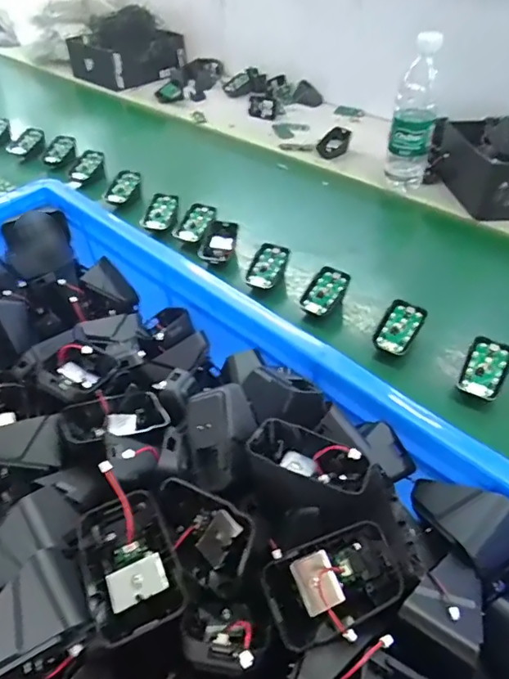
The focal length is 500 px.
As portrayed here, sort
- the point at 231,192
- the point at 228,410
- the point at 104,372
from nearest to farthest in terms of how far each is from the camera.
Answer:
the point at 228,410 < the point at 104,372 < the point at 231,192

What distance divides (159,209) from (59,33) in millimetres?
892

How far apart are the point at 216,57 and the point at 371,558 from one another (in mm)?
1392

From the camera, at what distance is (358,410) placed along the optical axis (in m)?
0.363

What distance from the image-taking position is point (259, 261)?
2.192 feet

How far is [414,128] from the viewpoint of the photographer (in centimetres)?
77.2

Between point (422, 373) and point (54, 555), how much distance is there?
16.89 inches

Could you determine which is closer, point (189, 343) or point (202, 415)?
point (202, 415)

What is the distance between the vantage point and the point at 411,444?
13.40 inches

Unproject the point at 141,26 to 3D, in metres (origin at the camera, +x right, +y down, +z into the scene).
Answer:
(-0.271, -0.755, 1.200)

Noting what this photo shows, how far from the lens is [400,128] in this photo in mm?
794

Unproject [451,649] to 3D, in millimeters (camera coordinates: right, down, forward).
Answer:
(99, 155, 249)

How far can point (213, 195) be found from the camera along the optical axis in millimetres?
1136

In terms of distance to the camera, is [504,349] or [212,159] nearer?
[504,349]

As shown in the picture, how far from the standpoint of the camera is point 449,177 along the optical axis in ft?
2.838

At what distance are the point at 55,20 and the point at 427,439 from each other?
146.7 cm

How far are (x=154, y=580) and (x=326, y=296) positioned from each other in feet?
1.401

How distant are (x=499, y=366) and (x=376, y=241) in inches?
16.56

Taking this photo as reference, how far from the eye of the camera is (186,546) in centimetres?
28.8

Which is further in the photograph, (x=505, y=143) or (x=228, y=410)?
(x=505, y=143)

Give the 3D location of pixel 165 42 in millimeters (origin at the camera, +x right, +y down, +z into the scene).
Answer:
(-237, -793, 1327)

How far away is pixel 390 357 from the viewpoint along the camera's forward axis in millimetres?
568

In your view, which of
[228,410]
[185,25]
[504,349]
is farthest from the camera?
[185,25]
